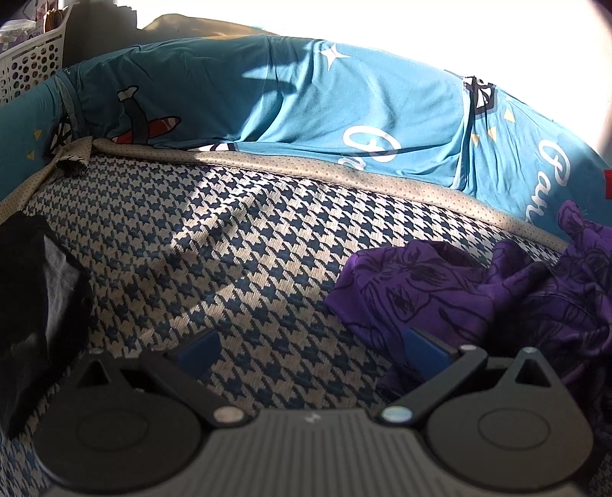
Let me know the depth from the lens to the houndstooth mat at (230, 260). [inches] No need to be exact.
10 inches.
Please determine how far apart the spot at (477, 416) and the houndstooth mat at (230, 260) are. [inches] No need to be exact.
10 inches.
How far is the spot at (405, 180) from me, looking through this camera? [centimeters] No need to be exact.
35 centimeters.
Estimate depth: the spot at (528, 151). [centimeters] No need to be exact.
30 centimeters.
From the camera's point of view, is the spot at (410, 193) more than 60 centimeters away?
No.
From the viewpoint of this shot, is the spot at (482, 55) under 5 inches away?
No.
